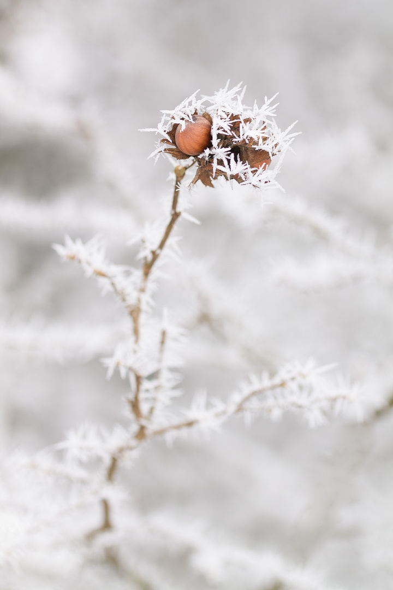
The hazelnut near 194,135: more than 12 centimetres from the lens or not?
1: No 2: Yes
2
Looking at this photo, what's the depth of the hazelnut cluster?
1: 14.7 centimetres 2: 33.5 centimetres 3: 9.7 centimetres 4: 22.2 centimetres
4
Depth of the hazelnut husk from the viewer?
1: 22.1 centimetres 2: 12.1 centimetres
1
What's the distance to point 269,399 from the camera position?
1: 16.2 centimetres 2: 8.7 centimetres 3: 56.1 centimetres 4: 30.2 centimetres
4
